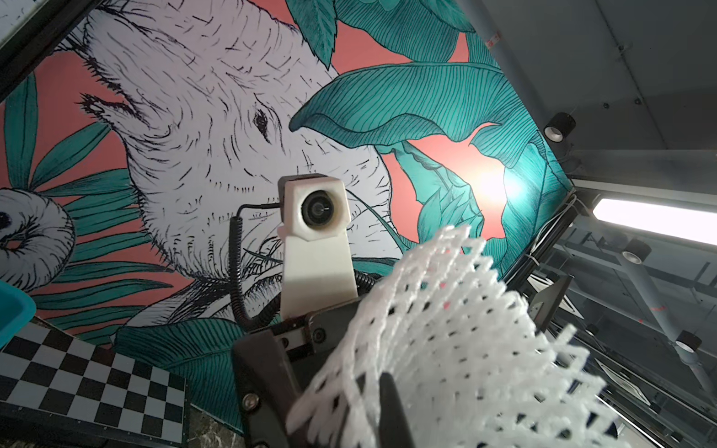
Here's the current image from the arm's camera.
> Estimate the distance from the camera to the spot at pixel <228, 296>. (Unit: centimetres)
approx. 65.8 cm
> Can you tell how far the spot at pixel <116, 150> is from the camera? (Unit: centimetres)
approx. 56.9 cm
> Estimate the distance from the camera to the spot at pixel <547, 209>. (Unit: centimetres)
approx. 80.4 cm
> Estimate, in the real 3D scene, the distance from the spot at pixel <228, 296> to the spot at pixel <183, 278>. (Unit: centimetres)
approx. 9.1 cm
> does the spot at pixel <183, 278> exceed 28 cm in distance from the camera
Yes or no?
yes
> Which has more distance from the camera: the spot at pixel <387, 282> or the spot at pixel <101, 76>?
the spot at pixel <101, 76>
